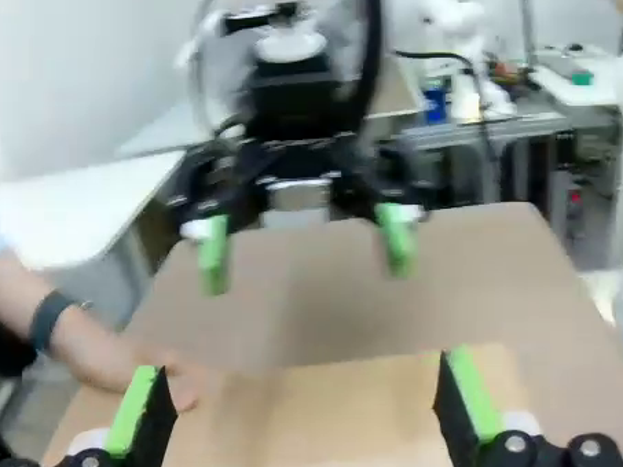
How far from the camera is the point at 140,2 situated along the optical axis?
8.493 ft

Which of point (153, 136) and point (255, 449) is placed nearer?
point (255, 449)

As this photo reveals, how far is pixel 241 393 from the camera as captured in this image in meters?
0.358

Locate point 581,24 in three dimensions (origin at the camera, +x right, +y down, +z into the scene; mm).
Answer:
(1797, -1341, 2747)

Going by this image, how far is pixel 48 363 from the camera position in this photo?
6.275 feet

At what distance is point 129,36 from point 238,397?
2586 mm

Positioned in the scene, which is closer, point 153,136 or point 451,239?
point 451,239

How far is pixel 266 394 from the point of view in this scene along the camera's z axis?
1.158 ft

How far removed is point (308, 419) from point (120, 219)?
77.9 cm

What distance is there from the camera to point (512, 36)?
2.674m

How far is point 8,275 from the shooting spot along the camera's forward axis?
0.393 metres

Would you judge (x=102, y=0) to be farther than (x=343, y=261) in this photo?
Yes

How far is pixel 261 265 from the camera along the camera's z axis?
2.352ft

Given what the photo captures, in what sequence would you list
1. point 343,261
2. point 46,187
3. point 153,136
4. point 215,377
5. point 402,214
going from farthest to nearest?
point 153,136
point 46,187
point 343,261
point 215,377
point 402,214

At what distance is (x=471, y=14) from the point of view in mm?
1466

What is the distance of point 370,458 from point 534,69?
2.013 metres

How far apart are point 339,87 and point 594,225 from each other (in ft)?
7.651

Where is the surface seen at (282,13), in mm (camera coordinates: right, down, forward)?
(-16, -133, 281)

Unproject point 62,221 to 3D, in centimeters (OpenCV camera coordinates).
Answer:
(-55.6, -2.4, 102.4)

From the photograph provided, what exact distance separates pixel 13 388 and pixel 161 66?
6.675ft

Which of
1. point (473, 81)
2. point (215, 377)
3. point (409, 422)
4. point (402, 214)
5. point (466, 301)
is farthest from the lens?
point (473, 81)

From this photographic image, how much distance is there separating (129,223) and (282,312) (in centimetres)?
52.2

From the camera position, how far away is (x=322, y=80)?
286mm
